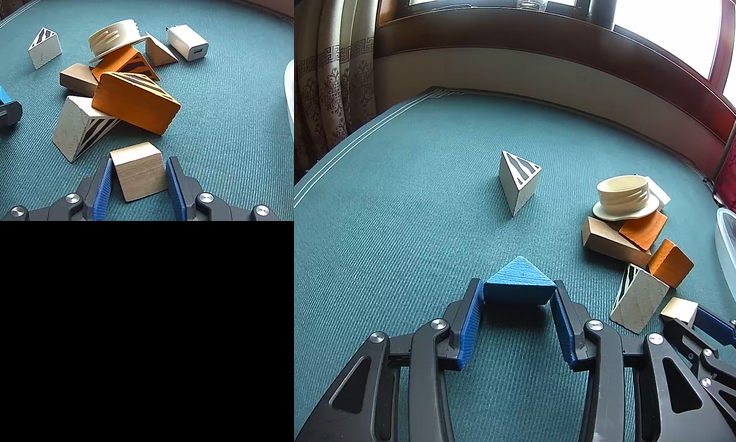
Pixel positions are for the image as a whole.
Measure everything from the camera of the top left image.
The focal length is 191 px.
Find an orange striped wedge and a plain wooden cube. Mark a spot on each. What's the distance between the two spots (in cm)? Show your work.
Orange striped wedge: pixel (137, 102), depth ≈ 13.2 cm
Plain wooden cube: pixel (139, 170), depth ≈ 11.2 cm
Offset in the image plane ≈ 4.2 cm
Depth offset = 13.2 - 11.2 = 2.0 cm
Total distance = √(offset in the image plane² + depth offset²) = √(4.2² + 2.0²) = 4.7 cm
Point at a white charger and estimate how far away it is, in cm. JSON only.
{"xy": [188, 42], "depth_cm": 19.0}
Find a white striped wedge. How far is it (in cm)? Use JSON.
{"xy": [83, 131], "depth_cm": 12.4}
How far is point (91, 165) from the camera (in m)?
0.130
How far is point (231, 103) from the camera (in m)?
0.165
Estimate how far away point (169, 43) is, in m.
0.216
